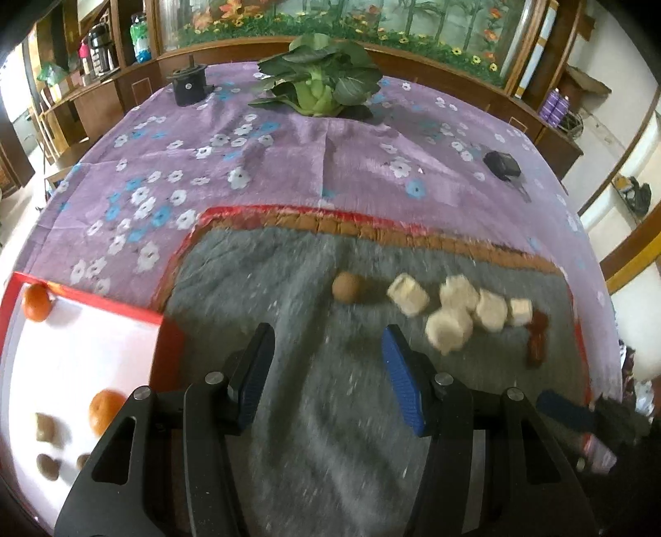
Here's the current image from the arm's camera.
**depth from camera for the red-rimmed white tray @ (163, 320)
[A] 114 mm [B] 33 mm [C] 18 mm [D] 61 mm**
[A]

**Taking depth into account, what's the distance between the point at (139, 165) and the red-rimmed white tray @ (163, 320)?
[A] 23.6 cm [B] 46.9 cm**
[A]

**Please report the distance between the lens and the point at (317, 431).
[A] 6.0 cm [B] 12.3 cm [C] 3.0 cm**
[B]

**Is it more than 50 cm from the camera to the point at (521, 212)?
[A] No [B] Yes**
[A]

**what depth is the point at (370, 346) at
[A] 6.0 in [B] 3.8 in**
[A]

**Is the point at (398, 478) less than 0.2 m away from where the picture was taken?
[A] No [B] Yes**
[B]

